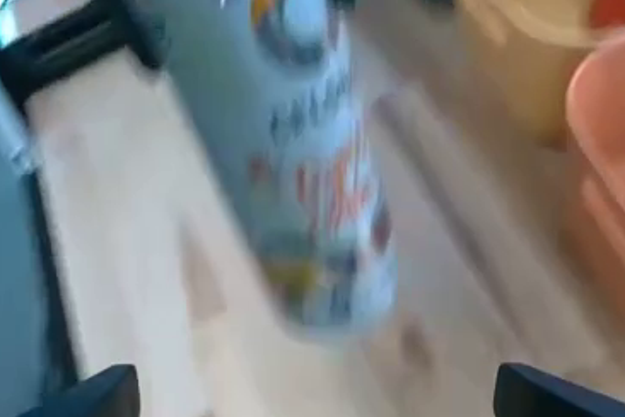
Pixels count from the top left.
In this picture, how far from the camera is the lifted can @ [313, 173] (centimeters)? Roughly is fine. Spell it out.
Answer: Eighteen centimetres.
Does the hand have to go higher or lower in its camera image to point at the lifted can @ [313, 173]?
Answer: Up.
